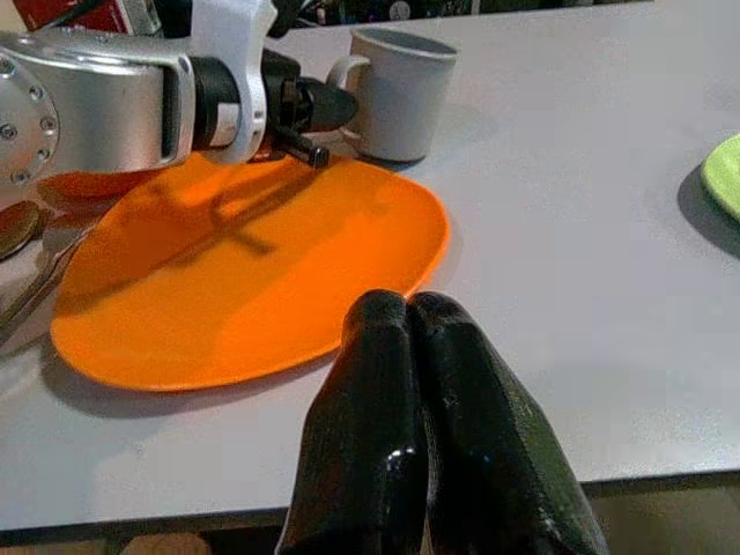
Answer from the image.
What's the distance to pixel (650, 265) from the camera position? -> Pixel (650, 265) sits about 27.1 centimeters away.
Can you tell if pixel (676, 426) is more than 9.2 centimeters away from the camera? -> yep
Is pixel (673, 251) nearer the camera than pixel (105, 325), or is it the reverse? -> pixel (105, 325)
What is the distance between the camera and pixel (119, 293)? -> Roughly 26.2 centimeters from the viewpoint.
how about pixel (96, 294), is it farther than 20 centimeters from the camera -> yep
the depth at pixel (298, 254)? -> That's 28.9 centimeters.
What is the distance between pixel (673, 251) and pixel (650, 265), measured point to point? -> Around 2.2 centimeters, point to point.
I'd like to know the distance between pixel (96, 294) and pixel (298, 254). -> Looks like 11.3 centimeters.
